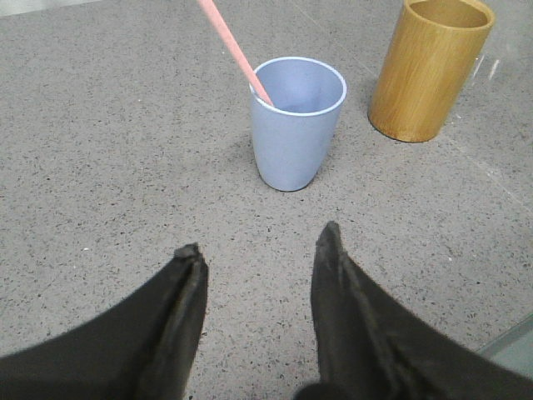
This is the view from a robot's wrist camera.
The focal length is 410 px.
In the image, does the blue cup at pixel <293, 132> appear up or down from the bamboo cylinder at pixel <439, 37>? -> down
Reply with right or left: which side of the blue cup at pixel <293, 132> is the bamboo cylinder at pixel <439, 37> on in the image? -> right
Is the measured width of the blue cup at pixel <293, 132> above 10 cm? Reply YES or NO. -> NO
